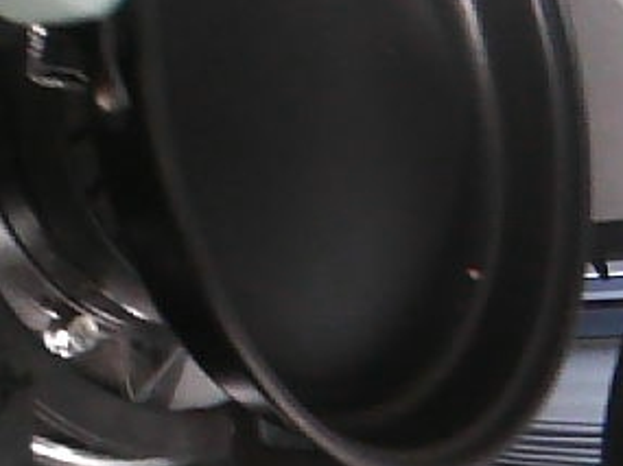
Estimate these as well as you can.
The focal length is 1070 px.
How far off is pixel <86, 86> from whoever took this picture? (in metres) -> Approx. 0.176 m
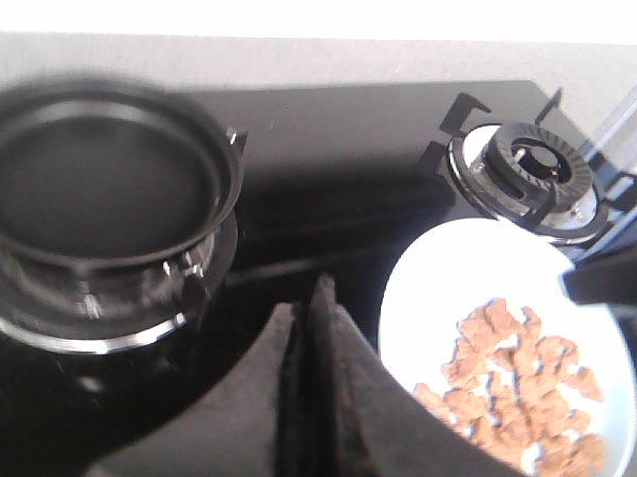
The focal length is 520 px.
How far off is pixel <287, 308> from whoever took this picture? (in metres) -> Approx. 0.117 m
